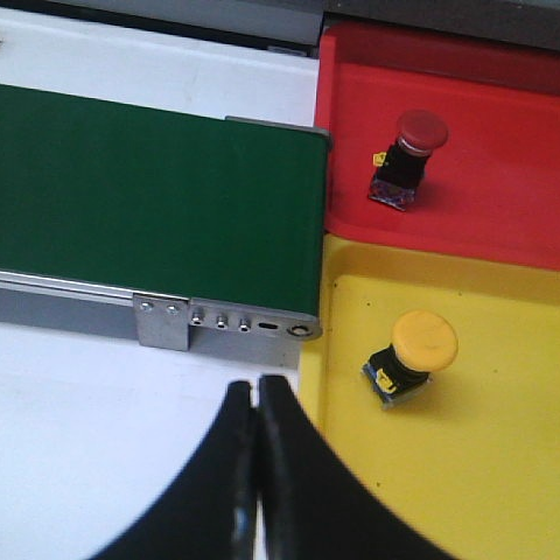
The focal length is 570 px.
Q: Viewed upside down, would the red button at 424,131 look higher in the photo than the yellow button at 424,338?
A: no
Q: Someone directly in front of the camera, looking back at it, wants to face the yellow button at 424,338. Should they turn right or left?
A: left
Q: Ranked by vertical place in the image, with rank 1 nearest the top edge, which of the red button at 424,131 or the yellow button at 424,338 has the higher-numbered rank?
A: the yellow button
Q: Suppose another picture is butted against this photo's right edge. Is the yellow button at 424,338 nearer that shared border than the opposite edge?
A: yes
